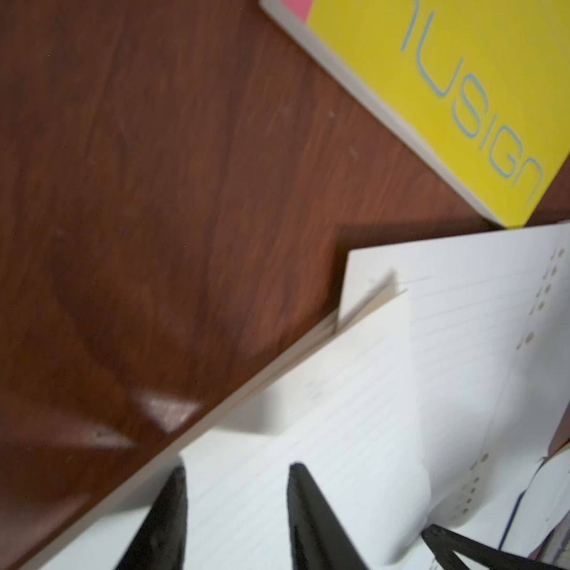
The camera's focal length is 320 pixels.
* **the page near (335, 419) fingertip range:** 0.045 m
